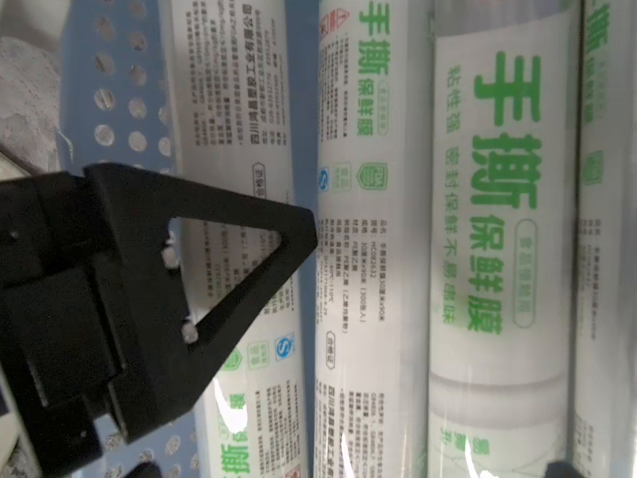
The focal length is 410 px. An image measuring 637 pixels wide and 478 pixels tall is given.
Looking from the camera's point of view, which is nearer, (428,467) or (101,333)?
(101,333)

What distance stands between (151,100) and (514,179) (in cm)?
17.2

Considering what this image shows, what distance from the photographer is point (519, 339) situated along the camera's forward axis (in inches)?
4.75

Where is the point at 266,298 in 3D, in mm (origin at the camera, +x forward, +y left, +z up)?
(139, 17, -19)

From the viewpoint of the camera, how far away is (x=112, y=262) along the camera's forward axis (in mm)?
110

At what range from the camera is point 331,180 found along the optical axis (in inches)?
6.05

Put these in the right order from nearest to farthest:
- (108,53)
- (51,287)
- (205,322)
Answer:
1. (51,287)
2. (205,322)
3. (108,53)

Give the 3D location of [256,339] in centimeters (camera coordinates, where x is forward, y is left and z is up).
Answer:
(15.2, 2.2, -3.4)

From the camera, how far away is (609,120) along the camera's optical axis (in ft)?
0.375

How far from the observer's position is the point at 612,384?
113 millimetres

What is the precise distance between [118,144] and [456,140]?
0.150 metres

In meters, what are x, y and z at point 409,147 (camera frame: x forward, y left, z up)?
(0.140, -0.032, 0.029)

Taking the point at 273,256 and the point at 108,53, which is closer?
the point at 273,256

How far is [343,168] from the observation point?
14.9cm

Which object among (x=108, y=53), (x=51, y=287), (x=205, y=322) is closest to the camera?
(x=51, y=287)

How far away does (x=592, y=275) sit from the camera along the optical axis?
0.118 metres

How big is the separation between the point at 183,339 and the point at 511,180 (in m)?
0.105

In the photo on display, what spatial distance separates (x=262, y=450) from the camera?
15.5cm

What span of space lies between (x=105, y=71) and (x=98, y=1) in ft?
0.090

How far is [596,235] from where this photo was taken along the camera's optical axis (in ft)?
0.384

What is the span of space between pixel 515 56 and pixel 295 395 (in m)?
0.136

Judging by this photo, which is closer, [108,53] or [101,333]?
[101,333]

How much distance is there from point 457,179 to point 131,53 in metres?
0.162
